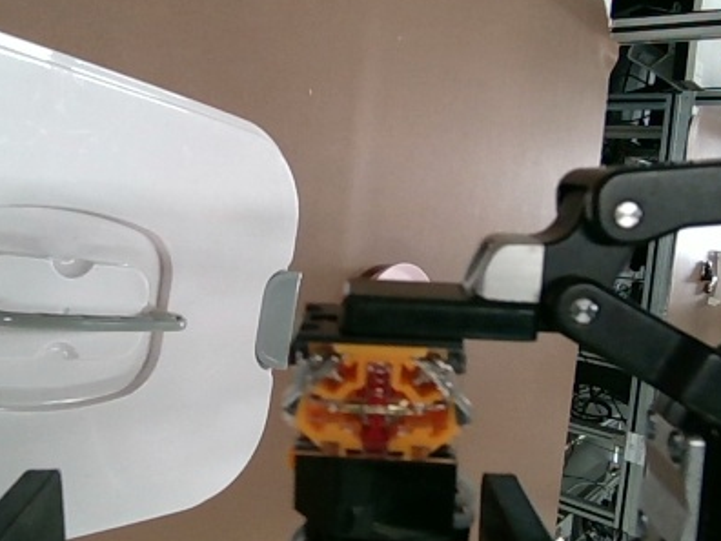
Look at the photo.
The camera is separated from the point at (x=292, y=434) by 72.8 centimetres.
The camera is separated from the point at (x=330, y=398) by 17.8 centimetres.
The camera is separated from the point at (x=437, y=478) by 17.3 centimetres.
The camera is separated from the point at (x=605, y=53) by 129.6 centimetres.
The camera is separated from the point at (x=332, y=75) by 69.9 centimetres.
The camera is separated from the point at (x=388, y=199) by 80.5 centimetres.
